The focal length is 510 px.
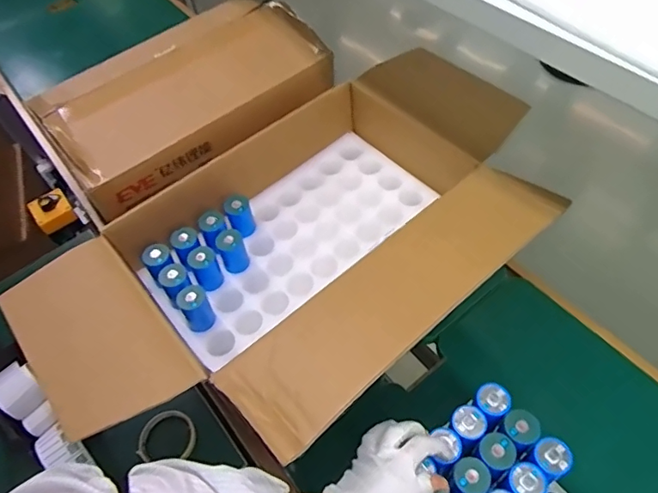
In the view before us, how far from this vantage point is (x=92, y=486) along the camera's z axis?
447mm

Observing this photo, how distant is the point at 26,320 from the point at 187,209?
26.6 centimetres

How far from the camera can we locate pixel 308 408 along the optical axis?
511mm

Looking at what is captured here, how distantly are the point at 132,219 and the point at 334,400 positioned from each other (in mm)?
424

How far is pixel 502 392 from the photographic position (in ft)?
1.999

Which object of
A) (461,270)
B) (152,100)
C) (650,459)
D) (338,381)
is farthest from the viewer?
(152,100)

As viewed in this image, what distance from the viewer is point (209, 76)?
880 millimetres

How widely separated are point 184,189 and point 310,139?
0.792 feet

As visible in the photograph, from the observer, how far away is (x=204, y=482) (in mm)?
478

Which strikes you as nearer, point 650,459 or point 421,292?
point 421,292

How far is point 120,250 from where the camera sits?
2.479 ft

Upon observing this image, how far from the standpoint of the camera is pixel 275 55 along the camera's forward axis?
91.6cm

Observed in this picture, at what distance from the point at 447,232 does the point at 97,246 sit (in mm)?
467

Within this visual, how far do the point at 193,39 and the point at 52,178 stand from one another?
0.917 m

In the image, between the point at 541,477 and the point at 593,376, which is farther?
the point at 593,376

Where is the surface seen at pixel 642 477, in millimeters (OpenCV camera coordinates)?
(438, 323, 707)

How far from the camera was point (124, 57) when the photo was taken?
949 millimetres

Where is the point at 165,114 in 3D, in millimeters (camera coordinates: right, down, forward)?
(-285, -229, 881)

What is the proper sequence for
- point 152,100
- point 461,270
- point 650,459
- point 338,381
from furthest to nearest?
point 152,100 → point 650,459 → point 461,270 → point 338,381

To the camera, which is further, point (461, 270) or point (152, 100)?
point (152, 100)

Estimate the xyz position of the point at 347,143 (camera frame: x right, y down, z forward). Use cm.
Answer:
(3.3, -18.8, 91.8)

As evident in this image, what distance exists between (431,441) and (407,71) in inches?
23.01

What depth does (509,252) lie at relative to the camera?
1.933 feet
